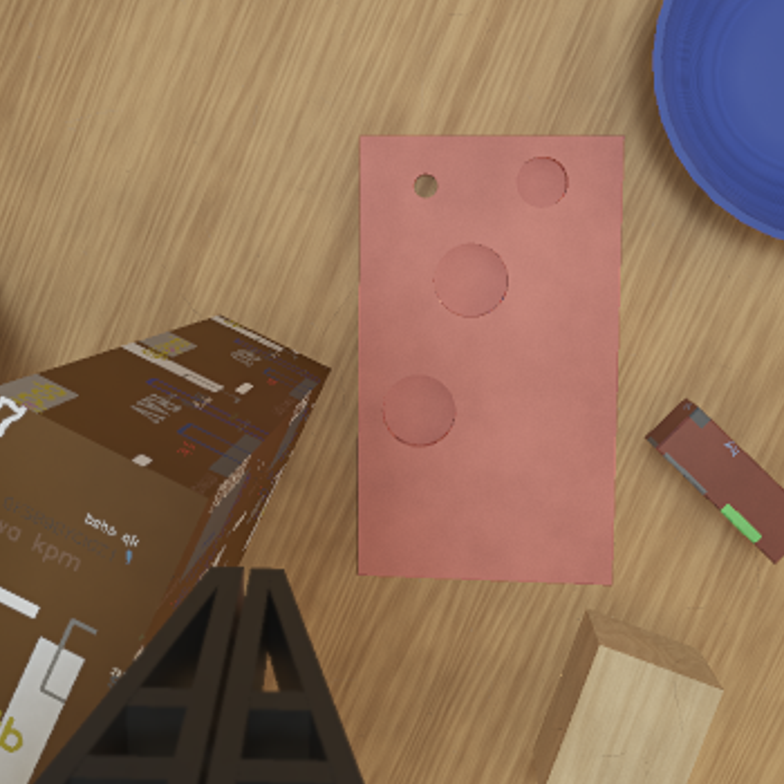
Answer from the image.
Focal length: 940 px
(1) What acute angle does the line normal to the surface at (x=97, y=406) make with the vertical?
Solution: 90 degrees
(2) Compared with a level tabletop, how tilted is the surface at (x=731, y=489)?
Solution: 0 degrees
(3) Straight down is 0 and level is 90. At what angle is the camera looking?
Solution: 10 degrees
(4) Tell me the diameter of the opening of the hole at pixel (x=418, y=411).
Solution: 3.0 cm
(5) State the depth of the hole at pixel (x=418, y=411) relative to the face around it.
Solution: 0.5 cm
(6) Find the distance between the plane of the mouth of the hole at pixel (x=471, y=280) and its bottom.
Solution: 0.6 cm
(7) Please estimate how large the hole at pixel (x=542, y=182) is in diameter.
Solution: 2.0 cm
